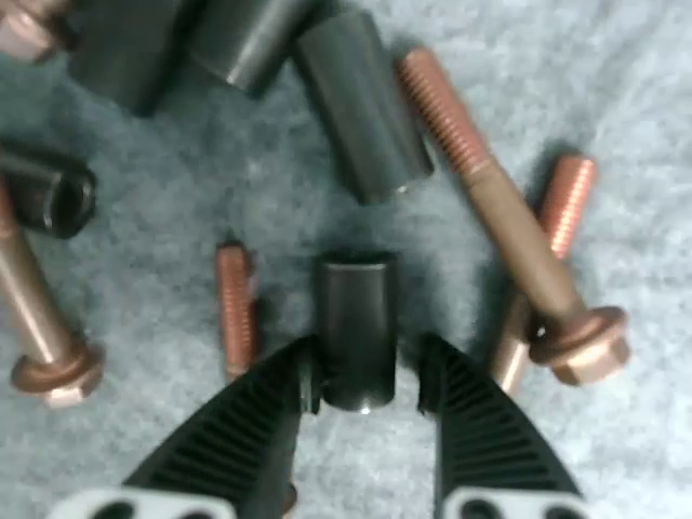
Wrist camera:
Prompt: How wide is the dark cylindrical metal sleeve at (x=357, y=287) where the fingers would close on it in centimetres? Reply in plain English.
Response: Maybe 1.7 cm.

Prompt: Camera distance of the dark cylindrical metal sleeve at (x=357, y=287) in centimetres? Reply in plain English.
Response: Approximately 10.4 cm.

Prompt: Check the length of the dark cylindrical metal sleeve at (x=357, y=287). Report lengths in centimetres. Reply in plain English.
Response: around 3.6 cm

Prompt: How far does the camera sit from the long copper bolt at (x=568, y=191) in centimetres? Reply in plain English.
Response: Depth: 9.5 cm.

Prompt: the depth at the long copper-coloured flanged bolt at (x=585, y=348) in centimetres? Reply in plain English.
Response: 9.3 cm.

